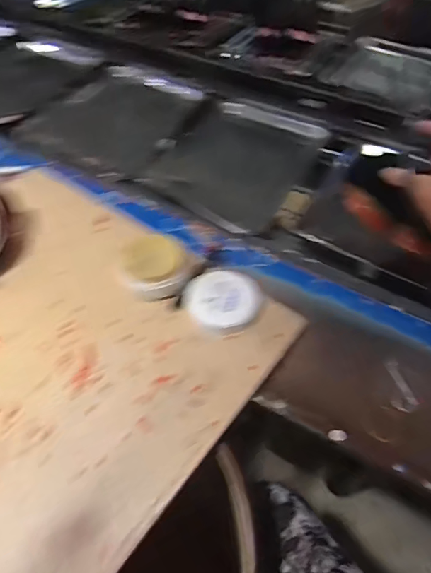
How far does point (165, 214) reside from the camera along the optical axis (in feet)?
2.575

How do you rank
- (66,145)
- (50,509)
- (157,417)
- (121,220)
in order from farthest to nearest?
(66,145), (121,220), (157,417), (50,509)

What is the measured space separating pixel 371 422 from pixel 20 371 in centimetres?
46.5

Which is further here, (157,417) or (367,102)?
(367,102)

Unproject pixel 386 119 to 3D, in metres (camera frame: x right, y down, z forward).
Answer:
(0.372, -0.361, 0.944)

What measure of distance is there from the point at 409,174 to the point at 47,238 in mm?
614

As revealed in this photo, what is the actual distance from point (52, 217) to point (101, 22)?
0.915 metres

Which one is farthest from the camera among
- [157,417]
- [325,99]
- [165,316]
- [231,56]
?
[231,56]

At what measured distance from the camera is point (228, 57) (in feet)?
4.249

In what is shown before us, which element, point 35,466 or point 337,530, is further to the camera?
point 337,530

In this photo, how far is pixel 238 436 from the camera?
111.2 cm

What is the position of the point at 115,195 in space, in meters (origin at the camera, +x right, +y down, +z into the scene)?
(-0.190, -0.171, 0.823)

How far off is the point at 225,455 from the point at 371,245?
0.351 meters

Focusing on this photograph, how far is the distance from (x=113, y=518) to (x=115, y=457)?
0.067m

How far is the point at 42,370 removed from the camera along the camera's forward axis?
22.41 inches

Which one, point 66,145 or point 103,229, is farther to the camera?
point 66,145

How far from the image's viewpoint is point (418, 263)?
53.7 cm

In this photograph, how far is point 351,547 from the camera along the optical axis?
993mm

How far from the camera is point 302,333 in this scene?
61.0 cm

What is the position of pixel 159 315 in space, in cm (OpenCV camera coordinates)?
(-8.0, 4.2, 61.7)

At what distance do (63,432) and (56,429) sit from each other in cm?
1.1

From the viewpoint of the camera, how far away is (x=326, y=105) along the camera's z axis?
1.102m

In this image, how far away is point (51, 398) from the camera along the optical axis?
21.56 inches
